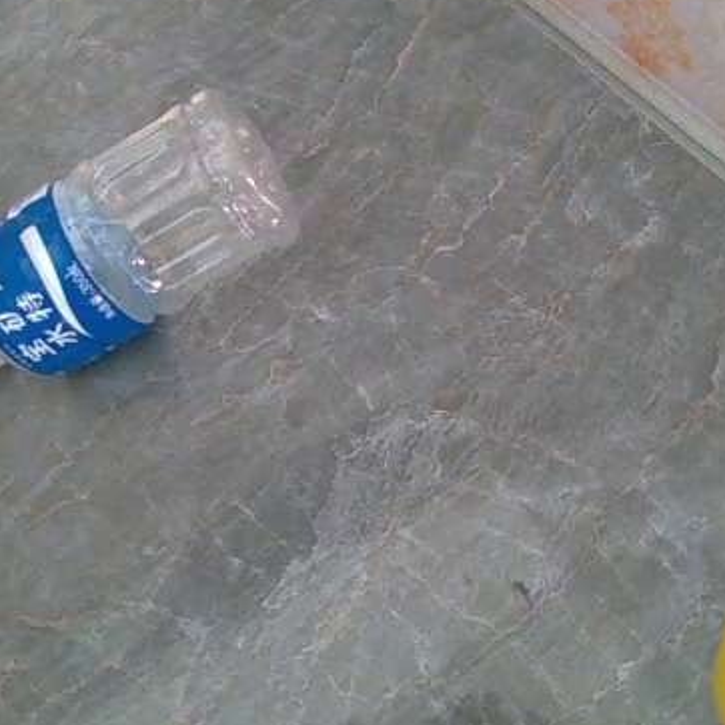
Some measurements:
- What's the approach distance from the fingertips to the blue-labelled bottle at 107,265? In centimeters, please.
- 19.9 centimeters
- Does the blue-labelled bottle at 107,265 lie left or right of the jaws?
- Left
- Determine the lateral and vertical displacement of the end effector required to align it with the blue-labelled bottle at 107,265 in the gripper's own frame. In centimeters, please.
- Left 8.0 centimeters, down 2.5 centimeters
